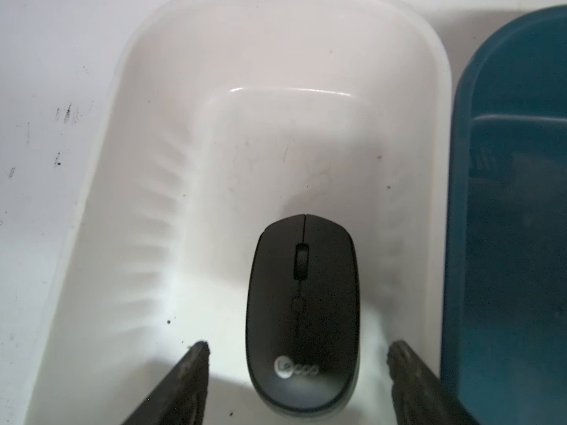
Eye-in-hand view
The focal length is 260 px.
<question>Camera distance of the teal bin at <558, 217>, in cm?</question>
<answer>14.4 cm from the camera.</answer>
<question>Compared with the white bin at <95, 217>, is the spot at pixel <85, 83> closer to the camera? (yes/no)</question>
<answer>no</answer>
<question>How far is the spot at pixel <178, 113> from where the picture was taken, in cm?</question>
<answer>Somewhere near 17.5 cm.</answer>
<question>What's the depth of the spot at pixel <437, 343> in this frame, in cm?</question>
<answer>It's 9.3 cm away.</answer>
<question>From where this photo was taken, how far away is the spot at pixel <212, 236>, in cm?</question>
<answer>About 18.4 cm from the camera.</answer>
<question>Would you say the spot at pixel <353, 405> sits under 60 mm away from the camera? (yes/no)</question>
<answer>no</answer>
